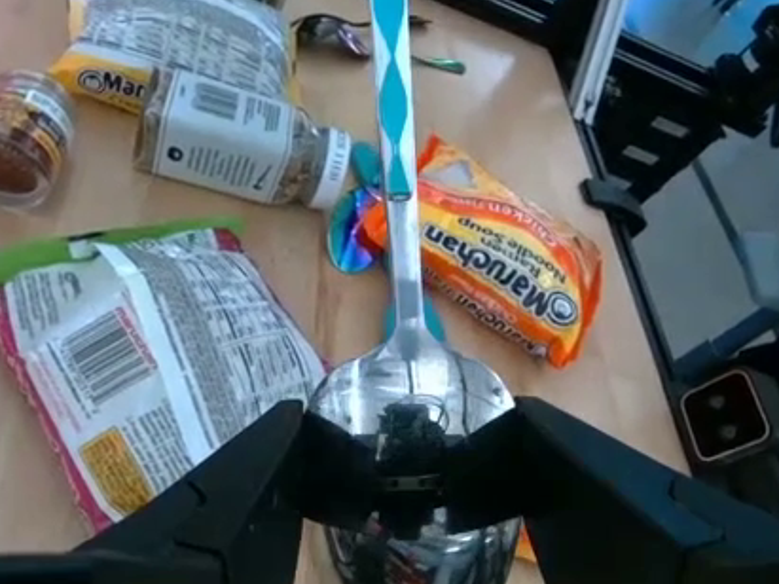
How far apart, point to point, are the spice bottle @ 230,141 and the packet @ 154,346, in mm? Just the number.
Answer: 128
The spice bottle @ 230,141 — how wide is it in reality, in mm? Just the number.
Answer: 53
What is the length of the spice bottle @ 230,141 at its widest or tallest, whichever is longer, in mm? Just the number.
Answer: 104
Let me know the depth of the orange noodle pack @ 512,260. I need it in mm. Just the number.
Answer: 336
